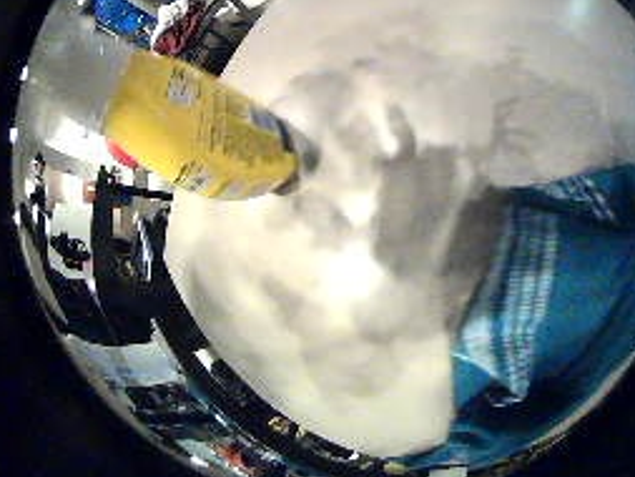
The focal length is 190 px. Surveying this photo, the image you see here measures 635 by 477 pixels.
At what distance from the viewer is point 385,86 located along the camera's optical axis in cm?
11.4

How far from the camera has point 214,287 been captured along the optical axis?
27.3 centimetres

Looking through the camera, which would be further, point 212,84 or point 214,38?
point 214,38

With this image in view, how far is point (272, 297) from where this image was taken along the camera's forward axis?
20.9 cm

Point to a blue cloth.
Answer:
(565, 292)

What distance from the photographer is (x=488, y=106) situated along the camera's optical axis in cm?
7.6

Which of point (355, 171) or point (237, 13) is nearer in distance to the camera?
point (355, 171)

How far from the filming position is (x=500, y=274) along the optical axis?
0.072 metres

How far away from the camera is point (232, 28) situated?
123.6 cm

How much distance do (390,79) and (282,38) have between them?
0.196 m

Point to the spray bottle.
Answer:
[207,139]

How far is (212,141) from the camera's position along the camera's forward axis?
0.094 m

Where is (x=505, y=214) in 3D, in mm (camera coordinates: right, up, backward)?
(102, 3, -74)

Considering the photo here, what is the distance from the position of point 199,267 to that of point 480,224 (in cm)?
35.6

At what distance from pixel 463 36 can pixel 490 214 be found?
0.160 meters

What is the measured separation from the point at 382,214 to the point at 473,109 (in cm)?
10.7

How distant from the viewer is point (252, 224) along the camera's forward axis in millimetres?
212

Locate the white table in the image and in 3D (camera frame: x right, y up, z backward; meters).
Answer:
(342,292), at (0.019, -0.046, -0.163)

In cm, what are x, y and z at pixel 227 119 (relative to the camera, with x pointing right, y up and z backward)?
(-6.4, 7.1, -10.3)

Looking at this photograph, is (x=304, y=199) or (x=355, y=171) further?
(x=304, y=199)
